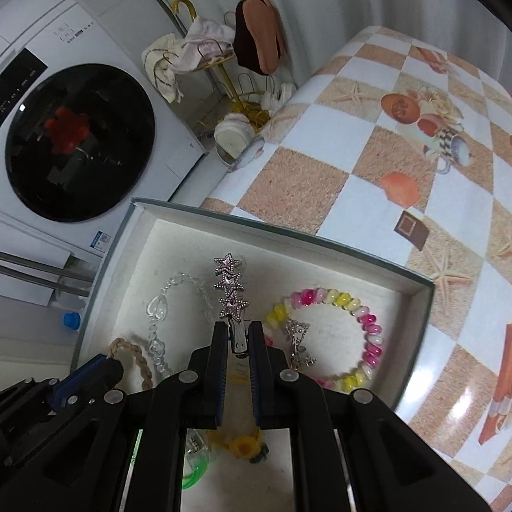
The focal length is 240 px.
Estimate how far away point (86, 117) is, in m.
0.482
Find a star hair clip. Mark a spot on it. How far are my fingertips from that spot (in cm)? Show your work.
Where the fingertips would meet: pixel (238, 335), depth ≈ 12.9 cm
Star hair clip: pixel (232, 303), depth ≈ 14.7 cm
Ahead = object depth − fingertip depth = 14.7 − 12.9 = 1.8 cm
Right of the fingertips ≈ -0.3 cm
Down from the fingertips ≈ -1.6 cm
Total distance = √(ahead² + right² + down²) = √(1.8² + (-0.3)² + (-1.6)²) = 2.4 cm
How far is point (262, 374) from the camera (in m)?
0.078
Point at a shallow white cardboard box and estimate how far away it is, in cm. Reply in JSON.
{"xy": [162, 239], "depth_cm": 19.5}
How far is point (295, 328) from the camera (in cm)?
13.9
